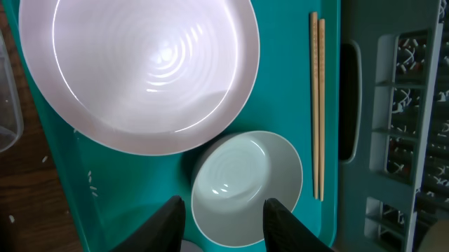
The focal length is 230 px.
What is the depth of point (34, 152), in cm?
18.9
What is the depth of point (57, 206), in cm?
20.4
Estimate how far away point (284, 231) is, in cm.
6.6
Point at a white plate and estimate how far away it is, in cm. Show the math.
Position in the image: (142, 64)
Edges: (33, 77), (255, 77)
Size in the image = 255 - 33 = 222 px
True size ~ 17.8 cm
Distance from the camera = focal length * true size / size in the image = 230 * 17.8 / 222 = 18.4 cm
